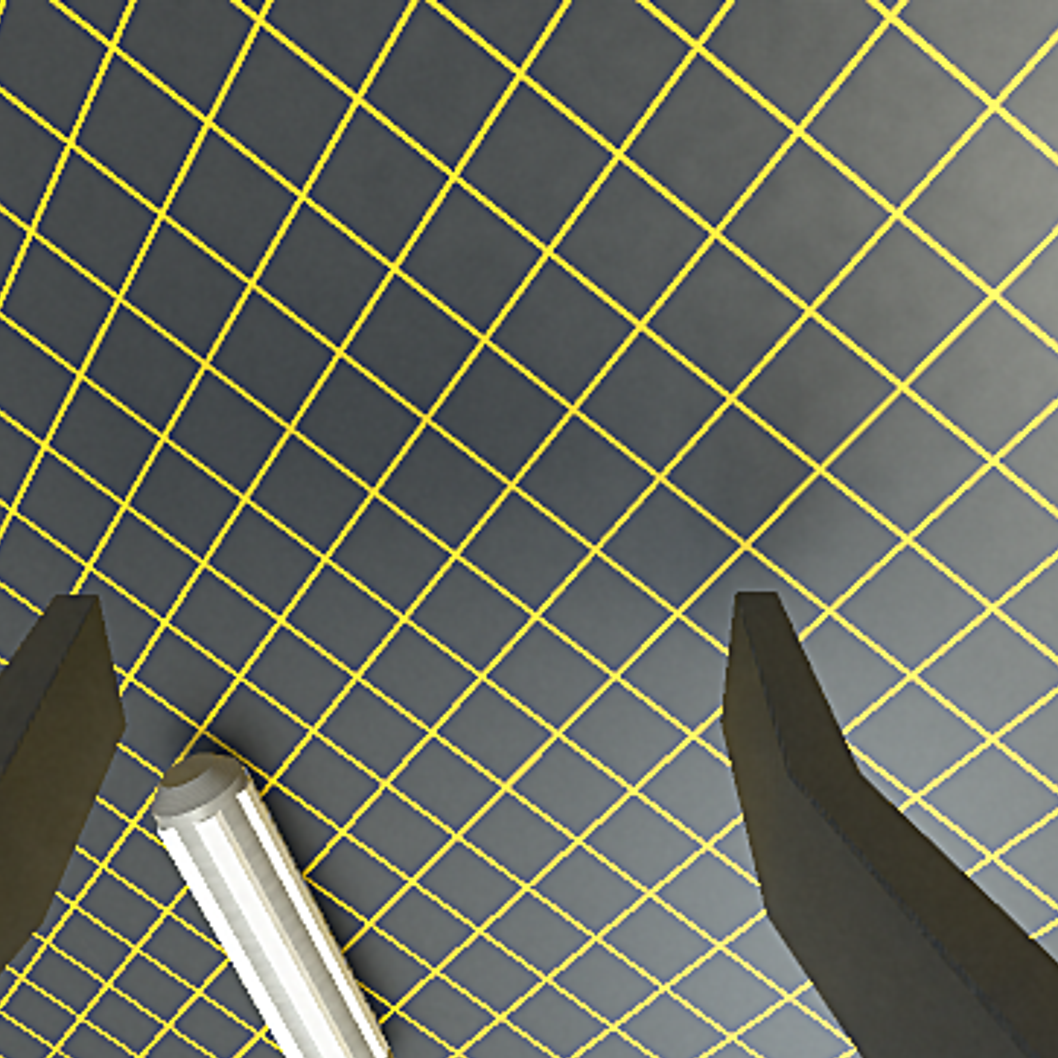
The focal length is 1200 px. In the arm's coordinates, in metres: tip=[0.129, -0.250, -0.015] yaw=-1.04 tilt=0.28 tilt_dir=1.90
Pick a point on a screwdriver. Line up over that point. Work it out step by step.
Screwdriver: pixel (275, 934)
Spot straight below the gripper: (485, 561)
Offset right in the picture ~ -0.031 m
Offset up in the picture ~ -0.062 m
Picture right, in the arm's axes = (cos(yaw), sin(yaw)) = (cos(-1.04), sin(-1.04)) = (0.506, -0.862)
Picture up, in the arm's axes = (-sin(yaw), cos(yaw)) = (0.862, 0.506)
Move = offset right * picture right + offset up * picture up = -0.031 * (0.506, -0.862) + (-0.062) * (0.862, 0.506) = (-0.069, -0.005) m
New position = tip + move = (0.129, -0.250) + (-0.069, -0.005) = (0.060, -0.255) m
Length of the move = sqrt((-0.069)**2 + (-0.005)**2) = 0.069 m
Already lined up (within 0.02 m)? 0.069 >= 0.02, so no
